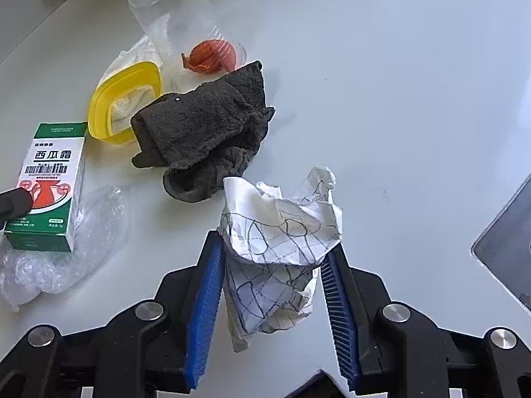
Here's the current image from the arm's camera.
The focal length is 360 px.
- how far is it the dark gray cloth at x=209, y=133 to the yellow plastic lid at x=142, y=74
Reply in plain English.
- Around 0.11 m.
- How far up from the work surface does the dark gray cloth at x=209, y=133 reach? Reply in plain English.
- It's 0.04 m tall.
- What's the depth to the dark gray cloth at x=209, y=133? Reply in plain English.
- It's roughly 0.24 m from the lens.
